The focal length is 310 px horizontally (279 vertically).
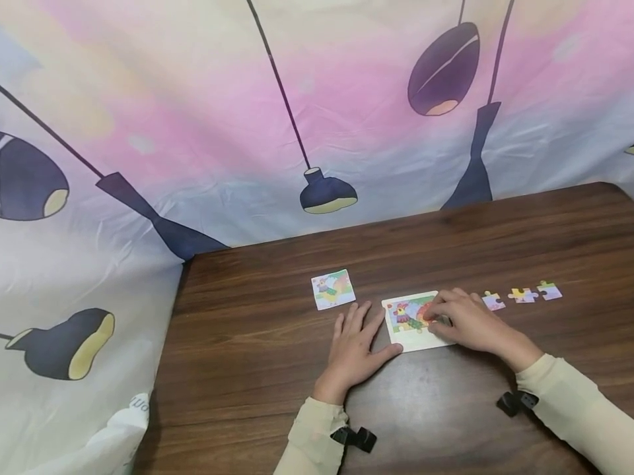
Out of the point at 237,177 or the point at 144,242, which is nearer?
the point at 237,177

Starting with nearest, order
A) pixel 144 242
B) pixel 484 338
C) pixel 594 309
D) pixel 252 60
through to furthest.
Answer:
pixel 252 60
pixel 484 338
pixel 594 309
pixel 144 242

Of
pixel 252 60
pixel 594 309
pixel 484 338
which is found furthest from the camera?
pixel 594 309

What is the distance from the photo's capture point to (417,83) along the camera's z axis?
1.311ft

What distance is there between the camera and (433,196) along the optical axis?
2.082ft

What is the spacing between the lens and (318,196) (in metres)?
0.593

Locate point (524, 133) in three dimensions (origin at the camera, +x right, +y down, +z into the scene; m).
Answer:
(0.358, -0.199, 0.505)

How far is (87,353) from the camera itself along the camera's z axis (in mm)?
493

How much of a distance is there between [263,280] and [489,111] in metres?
0.556

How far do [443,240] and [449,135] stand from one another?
24.7 centimetres

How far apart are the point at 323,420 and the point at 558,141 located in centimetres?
63.6

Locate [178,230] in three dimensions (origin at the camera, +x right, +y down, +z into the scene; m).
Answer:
(-0.283, -0.016, 0.667)

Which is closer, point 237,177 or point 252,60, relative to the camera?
point 252,60

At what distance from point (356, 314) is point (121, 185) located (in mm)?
463

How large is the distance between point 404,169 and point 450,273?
24.2 centimetres

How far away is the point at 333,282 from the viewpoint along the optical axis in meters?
0.642

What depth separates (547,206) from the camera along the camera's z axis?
63.8cm

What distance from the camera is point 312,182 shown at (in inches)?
21.98

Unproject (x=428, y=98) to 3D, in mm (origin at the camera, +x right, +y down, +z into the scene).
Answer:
(158, -218, 428)

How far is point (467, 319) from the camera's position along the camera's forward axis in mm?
437

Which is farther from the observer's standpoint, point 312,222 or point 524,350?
point 312,222

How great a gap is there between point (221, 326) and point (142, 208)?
28.7 cm

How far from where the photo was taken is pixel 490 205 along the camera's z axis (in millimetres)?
665
